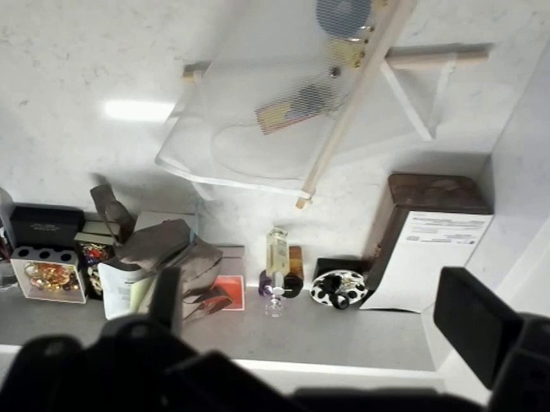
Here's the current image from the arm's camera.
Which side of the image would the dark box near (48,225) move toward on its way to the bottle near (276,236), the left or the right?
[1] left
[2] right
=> 2
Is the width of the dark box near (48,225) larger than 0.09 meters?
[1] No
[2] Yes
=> 1
